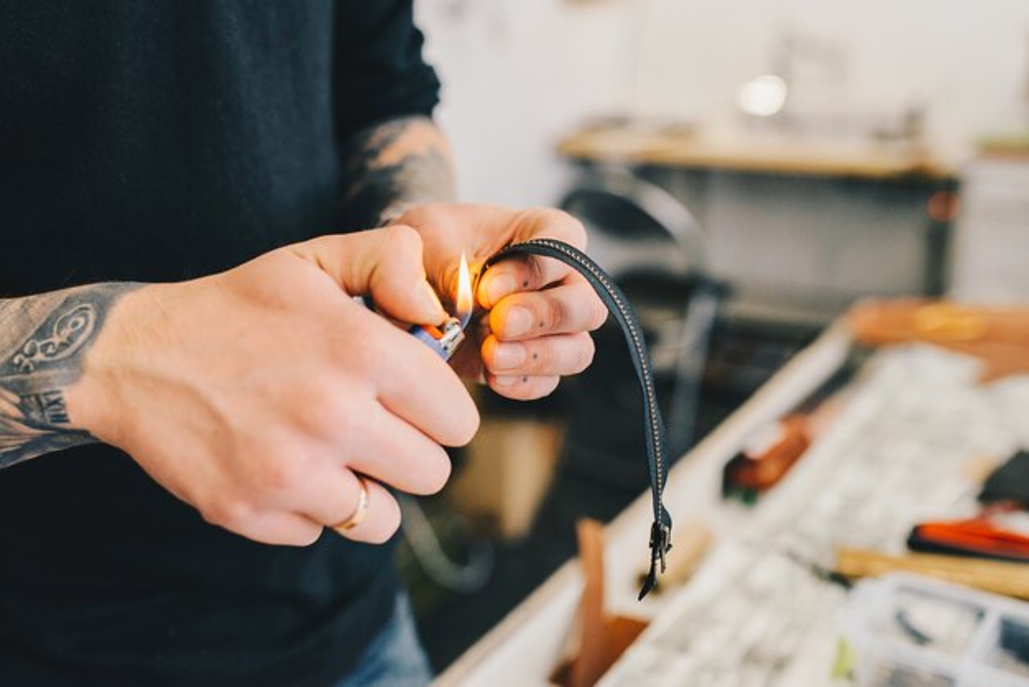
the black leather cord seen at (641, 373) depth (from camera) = 0.418 m.
